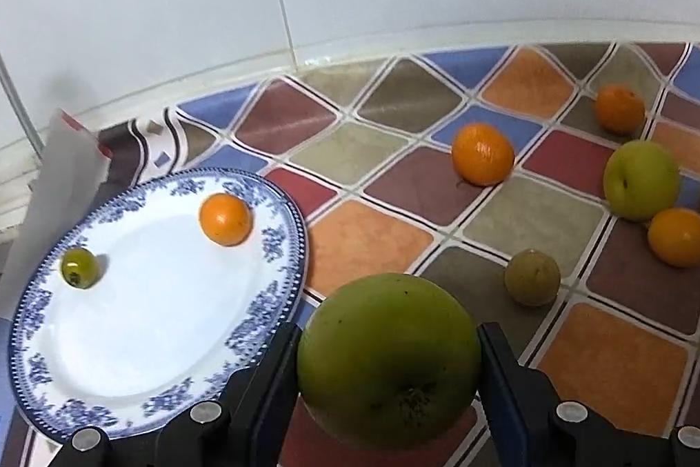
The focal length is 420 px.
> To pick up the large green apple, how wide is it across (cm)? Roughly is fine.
5cm or so.
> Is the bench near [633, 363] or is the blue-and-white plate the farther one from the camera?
Farther: the blue-and-white plate
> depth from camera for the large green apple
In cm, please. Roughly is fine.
Somewhere near 9cm.
